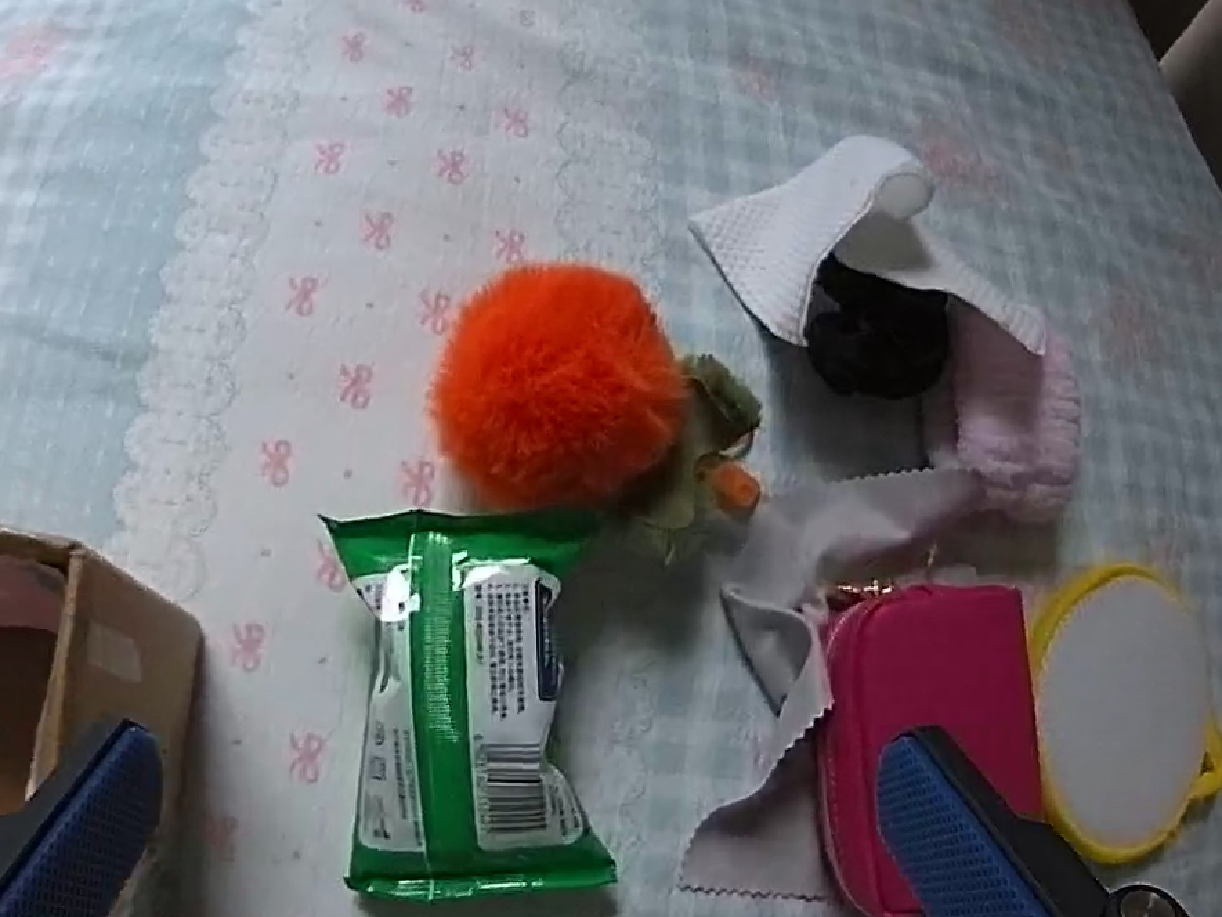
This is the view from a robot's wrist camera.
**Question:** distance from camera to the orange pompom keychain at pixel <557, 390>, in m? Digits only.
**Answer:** 0.220

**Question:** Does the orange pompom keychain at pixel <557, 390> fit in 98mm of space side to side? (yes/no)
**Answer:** yes

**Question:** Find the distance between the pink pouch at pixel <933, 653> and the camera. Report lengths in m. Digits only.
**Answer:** 0.225

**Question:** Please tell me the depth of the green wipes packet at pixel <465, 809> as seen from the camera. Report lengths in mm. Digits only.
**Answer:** 213

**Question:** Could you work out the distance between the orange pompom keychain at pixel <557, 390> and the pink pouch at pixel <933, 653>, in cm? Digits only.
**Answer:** 13.3

